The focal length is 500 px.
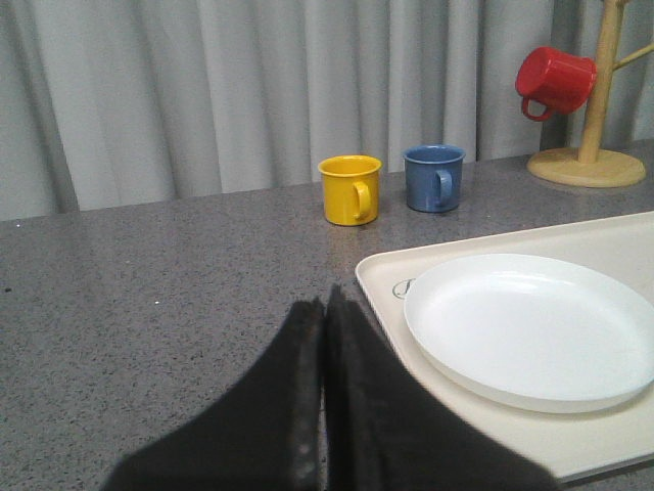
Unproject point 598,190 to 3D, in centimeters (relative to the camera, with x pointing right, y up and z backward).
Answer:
(36.4, 4.3, -68.0)

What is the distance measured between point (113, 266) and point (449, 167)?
41.0cm

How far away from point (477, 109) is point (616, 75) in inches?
8.17

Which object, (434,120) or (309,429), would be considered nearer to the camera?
(309,429)

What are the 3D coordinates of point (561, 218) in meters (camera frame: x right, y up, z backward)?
(0.280, 0.005, -0.606)

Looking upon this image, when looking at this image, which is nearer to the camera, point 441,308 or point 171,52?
point 441,308

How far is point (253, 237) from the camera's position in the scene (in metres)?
0.613

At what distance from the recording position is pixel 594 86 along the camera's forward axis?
0.698 meters

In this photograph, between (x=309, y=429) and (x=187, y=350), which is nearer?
(x=309, y=429)

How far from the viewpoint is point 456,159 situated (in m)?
0.617

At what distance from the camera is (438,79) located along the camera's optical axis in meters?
0.792

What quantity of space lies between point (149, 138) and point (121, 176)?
0.071 metres

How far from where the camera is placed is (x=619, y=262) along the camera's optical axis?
0.499 m

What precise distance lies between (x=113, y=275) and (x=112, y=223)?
163 millimetres

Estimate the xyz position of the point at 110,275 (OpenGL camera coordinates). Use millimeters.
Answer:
(-235, -57, -545)

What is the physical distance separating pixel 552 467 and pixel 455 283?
19.7 cm

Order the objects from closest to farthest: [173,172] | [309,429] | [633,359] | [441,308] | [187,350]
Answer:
[309,429] < [633,359] < [187,350] < [441,308] < [173,172]

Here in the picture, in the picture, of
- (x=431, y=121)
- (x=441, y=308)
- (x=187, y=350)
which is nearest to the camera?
(x=187, y=350)

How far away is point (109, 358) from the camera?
0.411 metres

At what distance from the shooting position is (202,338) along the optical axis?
42.7 cm

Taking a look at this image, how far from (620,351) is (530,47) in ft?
1.846

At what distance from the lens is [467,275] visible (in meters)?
0.474

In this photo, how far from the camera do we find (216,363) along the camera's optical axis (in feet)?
1.298
